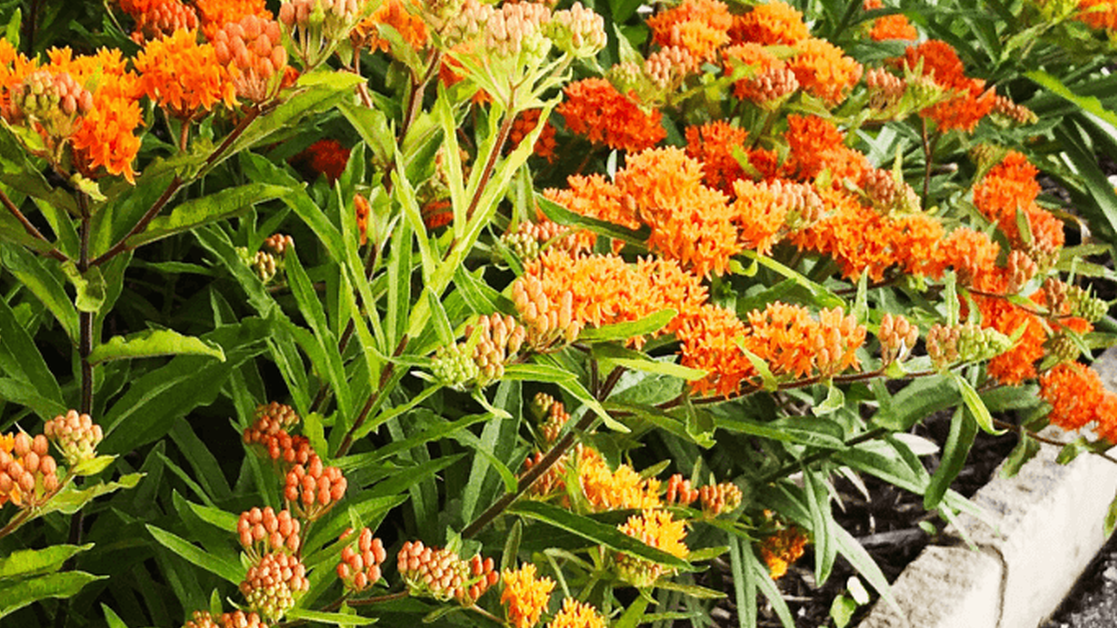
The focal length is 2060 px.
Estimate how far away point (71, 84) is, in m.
0.60
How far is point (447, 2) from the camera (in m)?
0.68
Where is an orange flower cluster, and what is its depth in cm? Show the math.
Location: (597, 293)
Opposite edges: (512, 298), (704, 285)
Apparent size = sqrt((704 - 512)^2 + (298 - 285)^2) = 192 px
Actual size ≈ 6.7 cm
Distance = focal length * actual size / apparent size = 2060 * 6.7 / 192 = 71.9 cm
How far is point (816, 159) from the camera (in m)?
0.90
